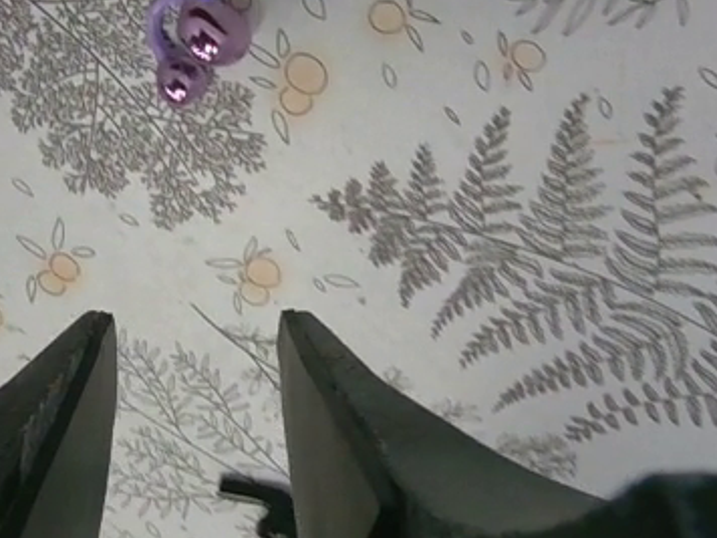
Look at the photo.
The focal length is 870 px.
**Question:** what depth is the spot at pixel (246, 131) at
(in centimeters) Reply in plain English.
**Answer:** About 22.6 centimetres.

**Question:** Which of the spot at pixel (325, 510) or the spot at pixel (474, 428) is the shorter distance from the camera? Reply in plain English.
**Answer:** The spot at pixel (325, 510) sits closer.

**Question:** What is the distance between the camera and the spot at pixel (343, 401)? (in centimeters) Reply in plain English.
**Answer:** About 10.3 centimetres from the camera.

**Question:** Distance of the spot at pixel (434, 474) from the lens? (in centimeters) Reply in plain English.
**Answer:** Roughly 8.2 centimetres.

**Question:** What's the range from the camera to the spot at pixel (413, 363)? (in centimeters) Reply in plain English.
**Answer:** It's about 25.9 centimetres away.

**Question:** Along the viewing direction, how far away is the spot at pixel (33, 264)? (in centimeters) Reply in plain English.
**Answer:** Estimated at 25.4 centimetres.

